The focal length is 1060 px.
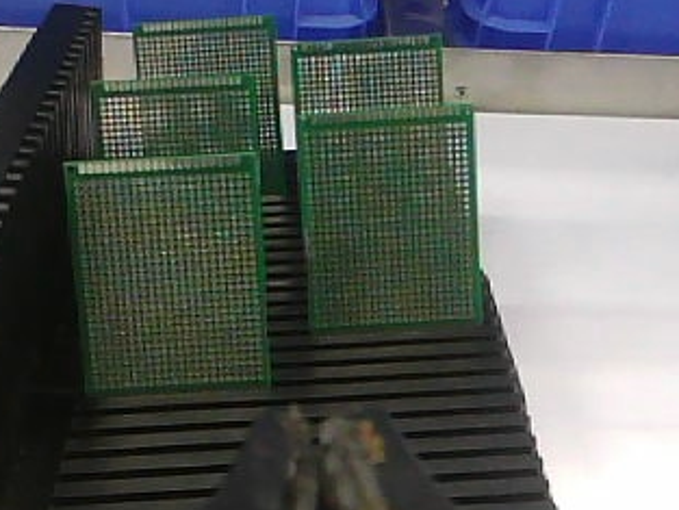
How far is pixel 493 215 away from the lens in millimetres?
510

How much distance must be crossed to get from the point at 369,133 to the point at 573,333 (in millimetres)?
135

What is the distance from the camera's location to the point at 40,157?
13.21 inches

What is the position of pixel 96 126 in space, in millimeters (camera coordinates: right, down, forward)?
(-90, -47, 391)

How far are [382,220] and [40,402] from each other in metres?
0.127

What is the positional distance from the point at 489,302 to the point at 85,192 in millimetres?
147

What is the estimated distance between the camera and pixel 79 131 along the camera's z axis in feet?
1.307

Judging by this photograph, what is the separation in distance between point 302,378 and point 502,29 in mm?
320

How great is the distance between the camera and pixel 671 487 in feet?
1.179

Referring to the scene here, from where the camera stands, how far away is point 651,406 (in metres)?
0.395

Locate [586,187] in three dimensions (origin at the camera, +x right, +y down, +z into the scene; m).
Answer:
(0.125, -0.034, 0.542)

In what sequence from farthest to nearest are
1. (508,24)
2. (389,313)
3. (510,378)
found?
(508,24) → (389,313) → (510,378)

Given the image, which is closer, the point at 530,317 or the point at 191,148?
the point at 191,148

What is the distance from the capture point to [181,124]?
390mm

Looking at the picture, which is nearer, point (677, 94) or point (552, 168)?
point (552, 168)

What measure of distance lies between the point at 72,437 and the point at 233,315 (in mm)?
61

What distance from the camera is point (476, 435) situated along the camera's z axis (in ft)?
1.057

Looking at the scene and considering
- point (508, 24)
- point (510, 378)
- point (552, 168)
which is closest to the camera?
point (510, 378)

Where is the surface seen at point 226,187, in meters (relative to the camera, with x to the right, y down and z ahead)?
(-0.035, -0.021, 0.330)

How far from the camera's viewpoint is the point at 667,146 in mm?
591

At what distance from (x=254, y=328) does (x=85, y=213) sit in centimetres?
6.4

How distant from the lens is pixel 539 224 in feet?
1.663

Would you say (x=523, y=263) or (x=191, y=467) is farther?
(x=523, y=263)
